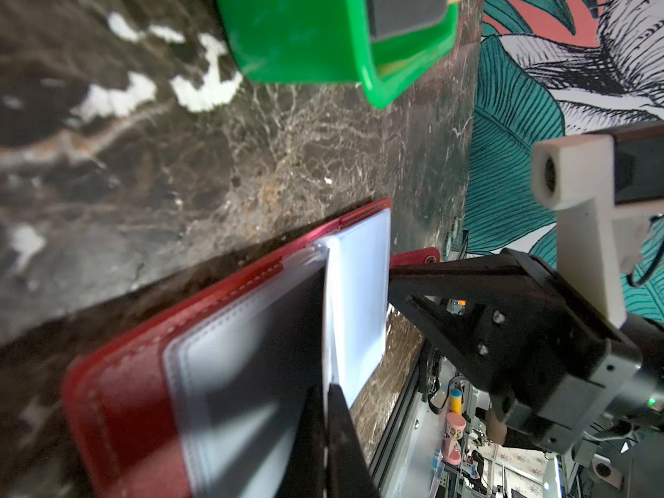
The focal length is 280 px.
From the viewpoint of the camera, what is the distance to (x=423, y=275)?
0.17 m

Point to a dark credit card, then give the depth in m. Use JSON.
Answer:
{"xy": [274, 336], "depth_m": 0.084}

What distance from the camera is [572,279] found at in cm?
16.4

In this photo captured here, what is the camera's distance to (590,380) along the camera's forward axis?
0.13 m

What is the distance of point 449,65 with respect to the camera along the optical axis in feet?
0.96

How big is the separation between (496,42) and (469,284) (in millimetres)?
559

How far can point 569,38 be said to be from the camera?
0.47 metres

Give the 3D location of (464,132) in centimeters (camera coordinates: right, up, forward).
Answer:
(20.3, 16.8, 43.1)

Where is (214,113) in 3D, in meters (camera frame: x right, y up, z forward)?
(-0.030, 0.033, 0.070)

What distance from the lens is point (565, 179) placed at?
134 millimetres

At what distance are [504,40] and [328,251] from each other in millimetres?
621

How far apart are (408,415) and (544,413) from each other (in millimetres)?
208

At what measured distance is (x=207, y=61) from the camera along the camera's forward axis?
0.07 m

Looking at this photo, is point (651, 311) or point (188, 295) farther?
point (651, 311)

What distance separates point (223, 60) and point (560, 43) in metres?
0.64

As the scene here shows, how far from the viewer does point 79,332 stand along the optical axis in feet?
0.17

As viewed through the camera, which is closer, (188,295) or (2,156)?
(2,156)

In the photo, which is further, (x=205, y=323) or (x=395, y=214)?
(x=395, y=214)
